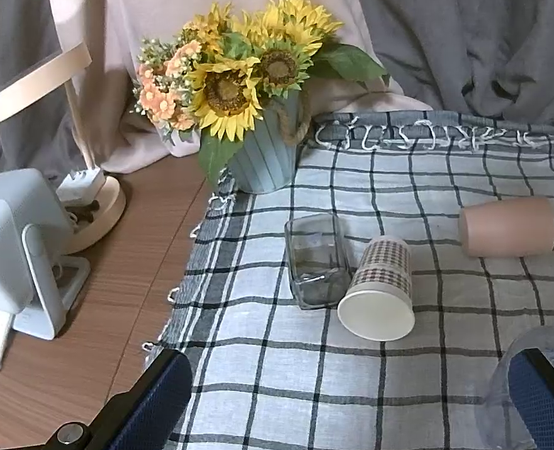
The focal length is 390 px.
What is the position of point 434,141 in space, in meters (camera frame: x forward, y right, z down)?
(0.595, 0.257, -0.141)

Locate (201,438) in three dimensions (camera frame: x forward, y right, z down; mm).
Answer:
(322, -80, 198)

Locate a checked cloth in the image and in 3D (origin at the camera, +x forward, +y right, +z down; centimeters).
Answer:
(355,413), at (31.4, 6.5, 17.0)

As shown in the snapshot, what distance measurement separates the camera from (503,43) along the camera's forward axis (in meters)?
0.477

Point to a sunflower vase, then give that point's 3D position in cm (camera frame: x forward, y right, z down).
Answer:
(264, 155), at (53.4, -1.9, -9.6)

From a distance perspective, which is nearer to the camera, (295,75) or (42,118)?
(295,75)

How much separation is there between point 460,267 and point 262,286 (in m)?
0.233

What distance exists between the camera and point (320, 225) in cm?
50.6

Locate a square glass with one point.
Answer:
[315,259]

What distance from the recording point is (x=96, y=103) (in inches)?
26.92

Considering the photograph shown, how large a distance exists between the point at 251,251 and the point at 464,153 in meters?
0.378

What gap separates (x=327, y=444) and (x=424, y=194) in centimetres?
36.7

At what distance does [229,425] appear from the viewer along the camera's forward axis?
1.078 feet

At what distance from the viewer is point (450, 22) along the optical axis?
46.2 centimetres

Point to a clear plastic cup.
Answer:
[502,415]

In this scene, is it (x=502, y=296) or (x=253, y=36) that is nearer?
(x=502, y=296)

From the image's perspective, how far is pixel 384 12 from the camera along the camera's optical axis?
0.545 meters

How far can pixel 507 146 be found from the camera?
562mm

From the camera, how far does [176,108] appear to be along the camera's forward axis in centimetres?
40.8

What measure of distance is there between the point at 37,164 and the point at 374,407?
0.854 m

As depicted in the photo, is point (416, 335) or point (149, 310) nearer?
point (416, 335)

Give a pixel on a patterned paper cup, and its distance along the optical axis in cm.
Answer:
(380, 291), 32.8 cm

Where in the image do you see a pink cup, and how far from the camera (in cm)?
(509, 228), 37.5 cm
